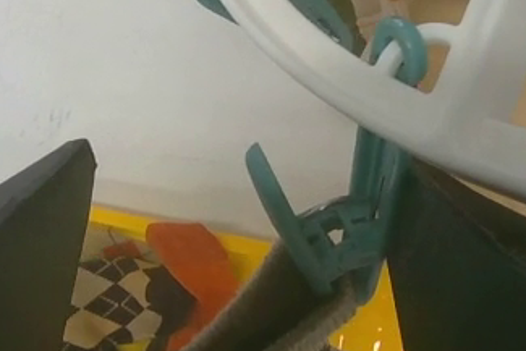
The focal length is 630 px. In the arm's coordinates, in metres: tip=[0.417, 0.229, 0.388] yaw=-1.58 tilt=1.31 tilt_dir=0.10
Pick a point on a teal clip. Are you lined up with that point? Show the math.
Teal clip: pixel (339, 248)
Spot straight below the gripper: (423, 291)
Error right in the image: about 0.024 m, after correcting for the viewing angle (in raw pixels, the point is left of the landing spot)
Error up in the image: about -0.022 m, after correcting for the viewing angle (in raw pixels, the point is above the landing spot)
Image right, in the arm's axes = (cos(yaw), sin(yaw)) = (cos(-1.58), sin(-1.58)) = (-0.009, -1.000)
Image up, in the arm's axes = (-sin(yaw), cos(yaw)) = (1.000, -0.009)
Move = error right * image right + error up * image up = 0.024 * (-0.009, -1.000) + (-0.022) * (1.000, -0.009) = (-0.022, -0.024) m
Goal = tip + move = (0.417, 0.229) + (-0.022, -0.024) = (0.395, 0.205) m
Length of the move = sqrt((-0.022)^2 + (-0.024)^2) = 0.033 m
Lined up (within 0.02 m)? 0.033 >= 0.02, so no
